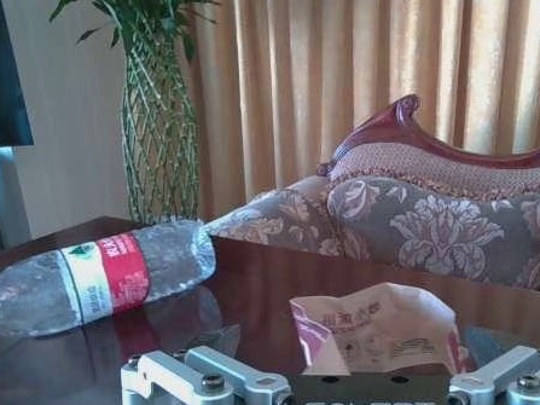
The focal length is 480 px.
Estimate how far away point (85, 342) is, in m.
0.363
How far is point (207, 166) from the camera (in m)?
2.718
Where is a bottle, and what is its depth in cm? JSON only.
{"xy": [52, 291], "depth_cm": 36.1}
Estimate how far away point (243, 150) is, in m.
2.581
